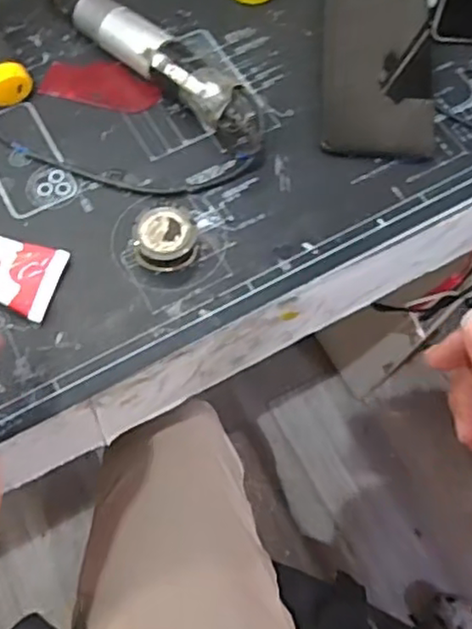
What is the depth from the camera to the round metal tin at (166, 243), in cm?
39.6
